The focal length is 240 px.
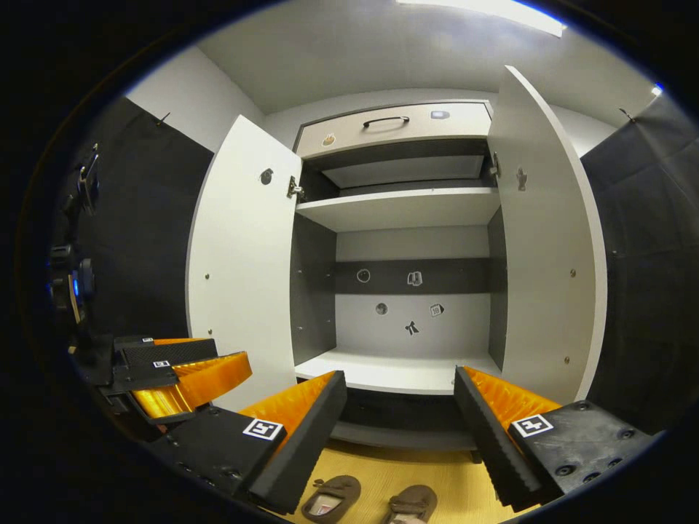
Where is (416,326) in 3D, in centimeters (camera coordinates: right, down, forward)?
(19.9, 22.2, 65.4)

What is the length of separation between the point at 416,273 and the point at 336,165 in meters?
0.445

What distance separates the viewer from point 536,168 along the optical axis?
210mm

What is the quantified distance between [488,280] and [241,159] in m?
0.730

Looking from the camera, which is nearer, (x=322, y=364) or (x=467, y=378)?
(x=467, y=378)

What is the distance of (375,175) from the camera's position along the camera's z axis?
0.719 meters

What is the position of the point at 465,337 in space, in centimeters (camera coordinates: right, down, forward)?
(33.7, 25.8, 59.2)

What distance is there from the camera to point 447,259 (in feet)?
2.133

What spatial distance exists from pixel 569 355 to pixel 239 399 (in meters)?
0.516

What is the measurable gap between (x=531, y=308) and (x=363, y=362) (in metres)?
0.455

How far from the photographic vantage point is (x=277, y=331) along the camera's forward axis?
0.483 m

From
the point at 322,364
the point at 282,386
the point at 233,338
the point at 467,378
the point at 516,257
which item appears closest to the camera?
the point at 467,378

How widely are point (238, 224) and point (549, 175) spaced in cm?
50.2

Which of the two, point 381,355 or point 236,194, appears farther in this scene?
point 381,355

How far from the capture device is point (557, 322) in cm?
17.0

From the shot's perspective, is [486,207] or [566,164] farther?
[486,207]

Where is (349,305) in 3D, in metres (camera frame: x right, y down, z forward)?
(-0.001, 0.159, 0.742)

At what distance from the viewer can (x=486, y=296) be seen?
1.929ft

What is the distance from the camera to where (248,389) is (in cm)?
36.2

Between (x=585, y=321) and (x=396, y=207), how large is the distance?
496mm

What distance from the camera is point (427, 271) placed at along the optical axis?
0.667 m

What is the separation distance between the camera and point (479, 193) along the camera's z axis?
428 mm

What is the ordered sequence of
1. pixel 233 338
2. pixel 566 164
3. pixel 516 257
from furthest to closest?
pixel 233 338 > pixel 516 257 > pixel 566 164
